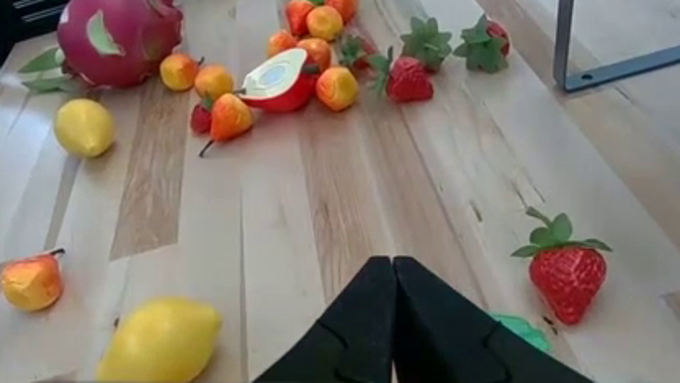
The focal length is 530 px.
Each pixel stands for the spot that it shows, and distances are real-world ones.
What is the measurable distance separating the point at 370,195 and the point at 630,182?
146mm

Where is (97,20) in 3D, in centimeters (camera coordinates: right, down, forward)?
(-19.9, -14.0, 43.4)

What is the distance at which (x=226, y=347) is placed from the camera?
27.5cm

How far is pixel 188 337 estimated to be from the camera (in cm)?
25.0

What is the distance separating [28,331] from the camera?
0.312 meters

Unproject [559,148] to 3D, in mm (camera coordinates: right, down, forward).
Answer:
(134, -26, 321)

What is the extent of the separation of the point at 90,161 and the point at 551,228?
0.348m

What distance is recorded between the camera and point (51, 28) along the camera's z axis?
2.073ft

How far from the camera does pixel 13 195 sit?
16.30 inches

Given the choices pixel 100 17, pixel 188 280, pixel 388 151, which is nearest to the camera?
pixel 188 280

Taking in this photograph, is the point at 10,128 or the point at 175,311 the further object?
the point at 10,128

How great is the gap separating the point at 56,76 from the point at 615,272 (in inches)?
20.11

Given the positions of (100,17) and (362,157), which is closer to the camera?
(362,157)

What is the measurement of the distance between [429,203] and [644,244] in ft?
0.371

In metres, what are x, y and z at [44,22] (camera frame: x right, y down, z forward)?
(-0.351, -0.202, 0.628)

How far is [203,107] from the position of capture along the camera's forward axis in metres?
0.409

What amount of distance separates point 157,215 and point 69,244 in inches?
2.47

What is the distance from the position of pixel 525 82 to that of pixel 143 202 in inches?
11.05

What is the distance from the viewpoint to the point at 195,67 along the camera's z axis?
0.462m

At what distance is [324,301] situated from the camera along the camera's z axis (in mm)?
281

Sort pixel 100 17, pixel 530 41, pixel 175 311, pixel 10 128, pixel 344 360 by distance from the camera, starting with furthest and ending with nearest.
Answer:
pixel 10 128
pixel 100 17
pixel 530 41
pixel 175 311
pixel 344 360

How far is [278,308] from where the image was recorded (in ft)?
0.935

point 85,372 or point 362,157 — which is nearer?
point 85,372
